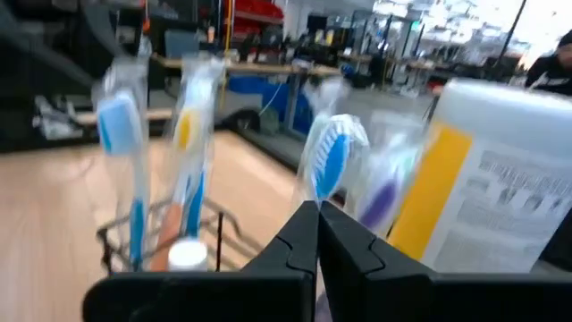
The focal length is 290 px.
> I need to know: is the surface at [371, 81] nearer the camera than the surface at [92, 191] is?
No.
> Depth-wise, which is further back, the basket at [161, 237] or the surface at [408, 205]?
The surface at [408, 205].
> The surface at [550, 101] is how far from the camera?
About 7.2 inches.
